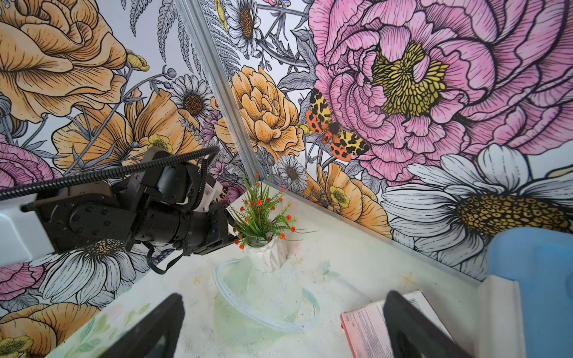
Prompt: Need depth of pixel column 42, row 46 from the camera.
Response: 36.6 cm

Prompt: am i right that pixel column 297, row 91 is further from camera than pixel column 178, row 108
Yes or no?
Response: no

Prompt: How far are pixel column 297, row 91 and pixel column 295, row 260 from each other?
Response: 34.7 cm

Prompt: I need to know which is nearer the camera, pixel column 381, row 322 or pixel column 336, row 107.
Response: pixel column 381, row 322

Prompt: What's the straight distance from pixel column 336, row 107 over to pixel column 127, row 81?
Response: 47.2 cm

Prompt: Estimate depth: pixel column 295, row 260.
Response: 45.9 cm

